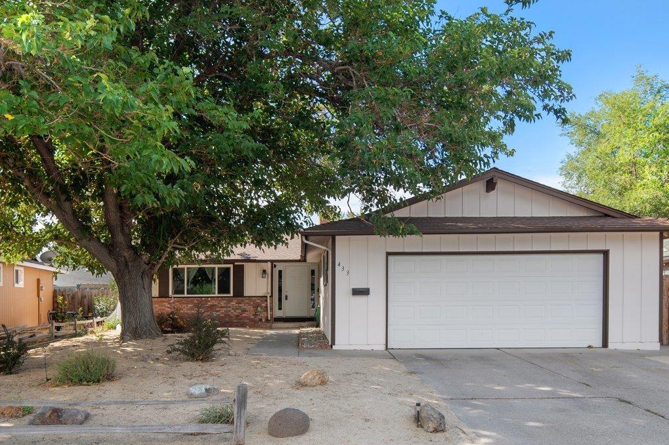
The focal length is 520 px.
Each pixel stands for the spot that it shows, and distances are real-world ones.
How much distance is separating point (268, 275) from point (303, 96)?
9.22 meters

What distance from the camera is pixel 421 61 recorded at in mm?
9836

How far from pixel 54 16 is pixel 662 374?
36.1 ft

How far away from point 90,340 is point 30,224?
364cm

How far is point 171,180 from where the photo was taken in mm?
10987

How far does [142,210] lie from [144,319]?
9.06 ft

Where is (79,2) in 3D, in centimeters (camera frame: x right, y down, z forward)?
(-352, -303, 714)

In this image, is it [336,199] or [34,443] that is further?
[336,199]

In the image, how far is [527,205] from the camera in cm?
1270

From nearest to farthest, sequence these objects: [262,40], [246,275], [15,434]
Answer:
[15,434] < [262,40] < [246,275]

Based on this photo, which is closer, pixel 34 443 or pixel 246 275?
pixel 34 443

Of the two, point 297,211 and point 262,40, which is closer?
point 262,40

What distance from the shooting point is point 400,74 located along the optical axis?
9.66m

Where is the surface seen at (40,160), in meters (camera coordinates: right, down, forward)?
(-6.51, -1.37, 11.37)

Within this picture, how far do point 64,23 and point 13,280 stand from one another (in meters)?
17.5

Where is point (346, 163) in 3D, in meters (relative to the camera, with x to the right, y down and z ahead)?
(0.23, -1.08, 9.58)

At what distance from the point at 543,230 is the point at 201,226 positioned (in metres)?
7.74

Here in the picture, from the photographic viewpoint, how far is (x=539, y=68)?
10.2 meters

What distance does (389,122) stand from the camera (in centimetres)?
958

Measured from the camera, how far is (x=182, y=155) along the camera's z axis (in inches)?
394

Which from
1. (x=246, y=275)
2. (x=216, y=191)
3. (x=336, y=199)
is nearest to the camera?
(x=216, y=191)

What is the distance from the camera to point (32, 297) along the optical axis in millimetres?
21749

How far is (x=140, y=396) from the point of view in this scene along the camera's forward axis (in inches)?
291
